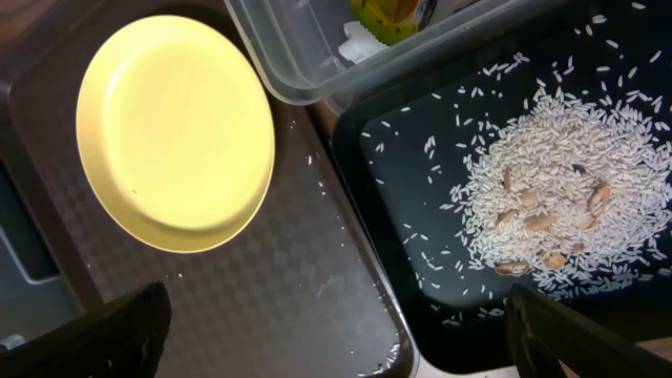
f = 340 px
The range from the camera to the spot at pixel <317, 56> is 24.3cm.
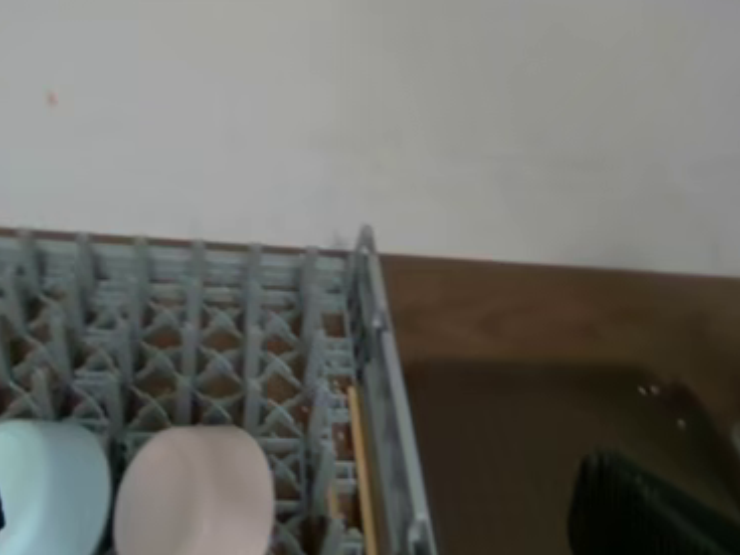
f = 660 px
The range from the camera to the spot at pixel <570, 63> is 63.6cm.
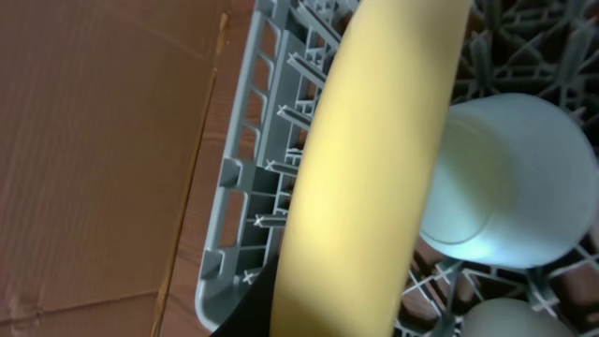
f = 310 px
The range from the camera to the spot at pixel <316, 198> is 6.2cm.
